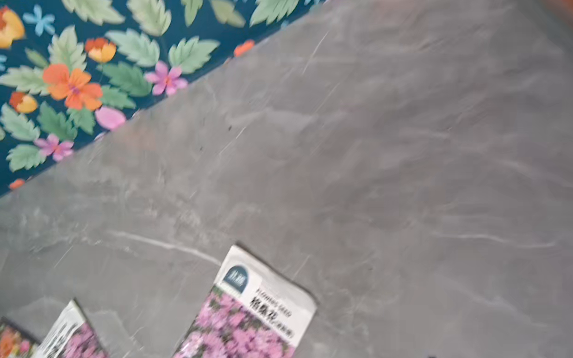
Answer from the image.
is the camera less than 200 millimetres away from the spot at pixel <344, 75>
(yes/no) No
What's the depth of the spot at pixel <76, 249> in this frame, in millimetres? Around 424 millimetres
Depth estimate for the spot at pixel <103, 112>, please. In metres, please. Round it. Around 0.49 metres
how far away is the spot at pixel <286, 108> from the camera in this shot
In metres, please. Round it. Around 0.39 metres
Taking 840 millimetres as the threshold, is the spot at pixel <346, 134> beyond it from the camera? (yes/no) No
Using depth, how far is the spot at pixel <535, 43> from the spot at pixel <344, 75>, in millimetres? Around 175 millimetres
